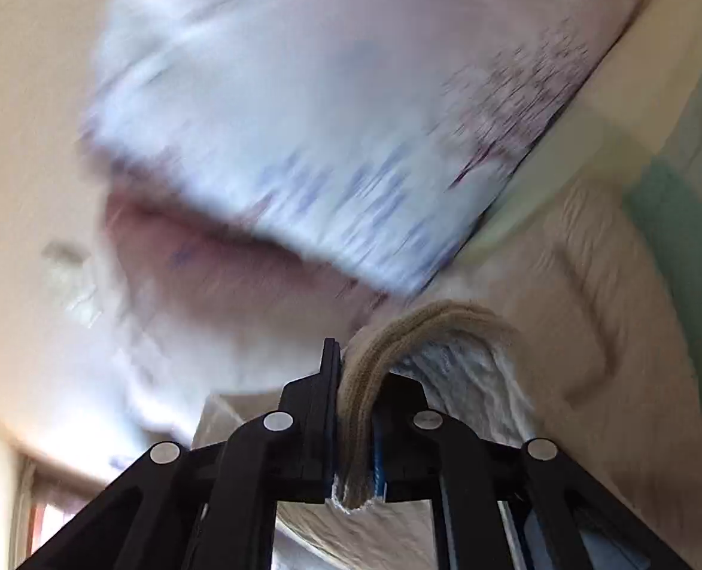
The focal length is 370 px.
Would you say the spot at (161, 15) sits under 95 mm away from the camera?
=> nope
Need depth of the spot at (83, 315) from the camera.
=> approximately 532 mm
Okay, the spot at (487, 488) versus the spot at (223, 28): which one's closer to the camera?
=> the spot at (487, 488)
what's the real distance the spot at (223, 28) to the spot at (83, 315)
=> approximately 574 mm
